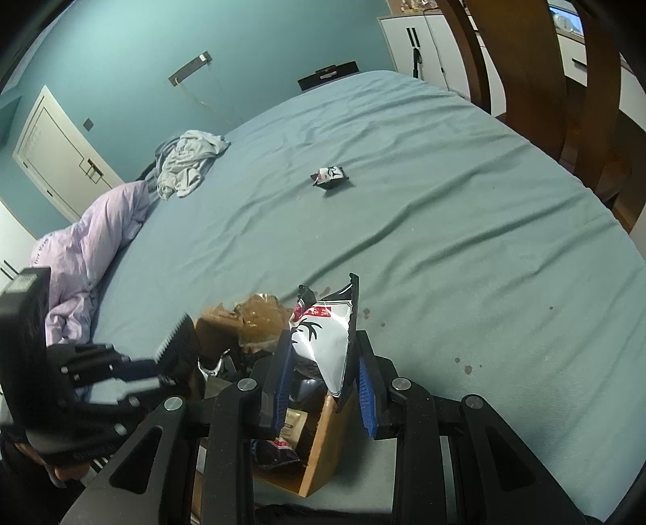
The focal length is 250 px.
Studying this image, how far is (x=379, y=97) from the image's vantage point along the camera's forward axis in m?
0.546

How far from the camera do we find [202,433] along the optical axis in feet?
0.203

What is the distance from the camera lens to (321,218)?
1.212 ft

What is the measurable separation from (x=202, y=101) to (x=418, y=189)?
1.824m

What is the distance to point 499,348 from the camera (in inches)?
7.40

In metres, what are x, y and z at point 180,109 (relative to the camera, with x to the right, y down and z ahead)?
(-1.055, -1.222, 1.326)

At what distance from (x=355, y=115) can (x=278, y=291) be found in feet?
1.564

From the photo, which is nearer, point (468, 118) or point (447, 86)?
point (468, 118)

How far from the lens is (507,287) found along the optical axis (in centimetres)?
21.1

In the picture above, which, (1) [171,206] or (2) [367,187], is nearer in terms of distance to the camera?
(2) [367,187]

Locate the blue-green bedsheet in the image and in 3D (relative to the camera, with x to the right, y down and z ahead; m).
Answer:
(444, 202), at (0.165, -0.096, 0.298)

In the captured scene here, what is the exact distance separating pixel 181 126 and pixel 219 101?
358 millimetres

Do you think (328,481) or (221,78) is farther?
(221,78)

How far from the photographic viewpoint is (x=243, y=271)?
372mm

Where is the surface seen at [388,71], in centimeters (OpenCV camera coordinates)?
(25.3, -77.4, 69.4)

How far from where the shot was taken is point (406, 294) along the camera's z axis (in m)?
0.259

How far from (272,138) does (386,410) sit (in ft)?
2.381

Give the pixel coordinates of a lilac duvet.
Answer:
[93, 242]

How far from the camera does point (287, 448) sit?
0.163 m
